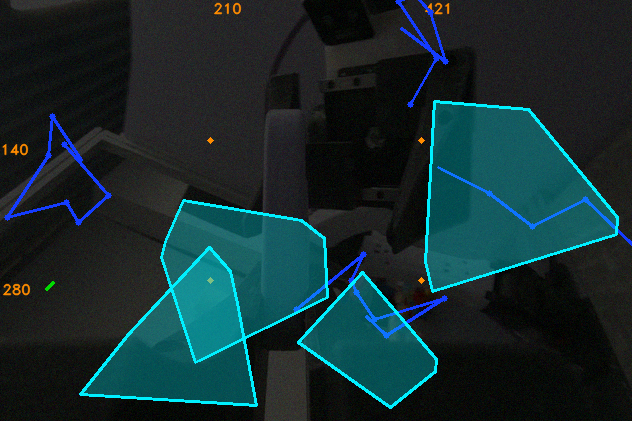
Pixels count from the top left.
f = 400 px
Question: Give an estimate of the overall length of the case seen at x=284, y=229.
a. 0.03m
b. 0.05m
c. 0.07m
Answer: c. 0.07m

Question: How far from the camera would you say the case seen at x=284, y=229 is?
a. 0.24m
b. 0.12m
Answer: b. 0.12m

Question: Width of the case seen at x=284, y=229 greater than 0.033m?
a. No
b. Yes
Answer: a. No

